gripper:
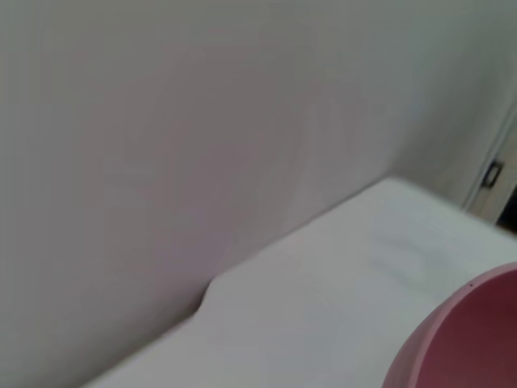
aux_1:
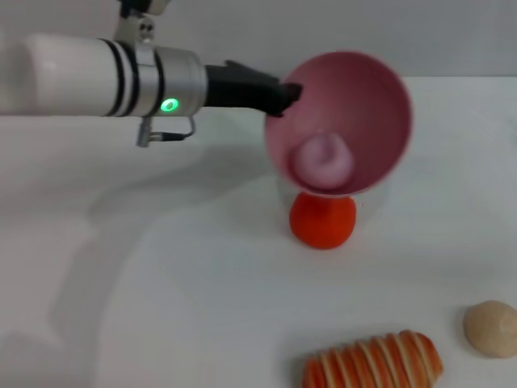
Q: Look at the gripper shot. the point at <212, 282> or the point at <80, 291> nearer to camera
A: It's the point at <80, 291>.
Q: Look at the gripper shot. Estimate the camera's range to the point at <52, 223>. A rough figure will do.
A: The camera is 30 cm from the point at <52, 223>.
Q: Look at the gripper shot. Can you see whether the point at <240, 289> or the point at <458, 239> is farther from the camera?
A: The point at <458, 239> is the more distant one.
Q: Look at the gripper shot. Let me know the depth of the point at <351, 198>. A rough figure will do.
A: 65 cm from the camera.
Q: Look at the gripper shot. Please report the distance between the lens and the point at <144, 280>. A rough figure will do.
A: About 39 cm from the camera.
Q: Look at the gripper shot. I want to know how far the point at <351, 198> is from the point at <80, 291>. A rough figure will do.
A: It comes to 40 cm.
